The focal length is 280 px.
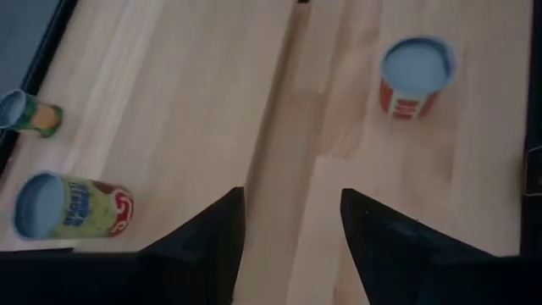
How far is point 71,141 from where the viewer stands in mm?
439

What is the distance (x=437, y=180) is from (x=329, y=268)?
14.4cm

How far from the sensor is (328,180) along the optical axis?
31.1 cm

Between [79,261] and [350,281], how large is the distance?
0.947 ft

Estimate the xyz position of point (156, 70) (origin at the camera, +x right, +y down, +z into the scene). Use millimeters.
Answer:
(-156, -113, 365)

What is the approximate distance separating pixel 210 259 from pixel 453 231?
282 millimetres

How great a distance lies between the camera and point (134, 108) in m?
0.359

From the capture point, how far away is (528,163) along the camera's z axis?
0.250m

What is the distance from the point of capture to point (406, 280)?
0.065 metres

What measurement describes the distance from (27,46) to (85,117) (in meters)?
0.227

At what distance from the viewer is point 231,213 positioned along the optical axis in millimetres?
80

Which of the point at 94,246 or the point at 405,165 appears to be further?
the point at 94,246

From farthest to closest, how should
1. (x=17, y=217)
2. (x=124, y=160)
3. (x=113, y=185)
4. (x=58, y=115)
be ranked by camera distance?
(x=58, y=115)
(x=124, y=160)
(x=113, y=185)
(x=17, y=217)

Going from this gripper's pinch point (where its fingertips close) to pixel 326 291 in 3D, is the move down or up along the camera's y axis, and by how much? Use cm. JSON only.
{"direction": "down", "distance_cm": 12.1}

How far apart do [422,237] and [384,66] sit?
0.238 metres

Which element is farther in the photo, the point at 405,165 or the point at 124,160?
the point at 124,160

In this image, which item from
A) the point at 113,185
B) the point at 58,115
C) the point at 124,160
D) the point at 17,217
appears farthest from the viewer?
the point at 58,115

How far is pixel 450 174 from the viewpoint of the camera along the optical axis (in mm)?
278

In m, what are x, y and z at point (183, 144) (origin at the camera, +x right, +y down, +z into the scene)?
(-0.106, -0.013, 0.323)

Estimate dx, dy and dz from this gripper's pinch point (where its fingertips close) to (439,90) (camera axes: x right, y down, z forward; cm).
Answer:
(14.2, -7.9, 13.9)

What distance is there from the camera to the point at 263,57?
1.058ft

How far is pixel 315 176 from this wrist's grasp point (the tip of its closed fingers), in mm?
209

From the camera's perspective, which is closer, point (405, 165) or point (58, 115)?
point (405, 165)

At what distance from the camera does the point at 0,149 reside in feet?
1.529

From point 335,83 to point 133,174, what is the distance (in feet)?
0.890

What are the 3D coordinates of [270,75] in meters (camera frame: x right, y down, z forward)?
(-0.003, -0.091, 0.314)

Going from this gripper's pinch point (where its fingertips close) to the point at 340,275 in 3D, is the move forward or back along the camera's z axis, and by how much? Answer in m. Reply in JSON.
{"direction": "forward", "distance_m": 0.172}
